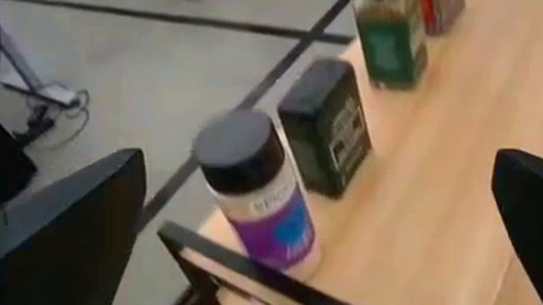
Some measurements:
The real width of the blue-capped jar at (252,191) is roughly 2 in.
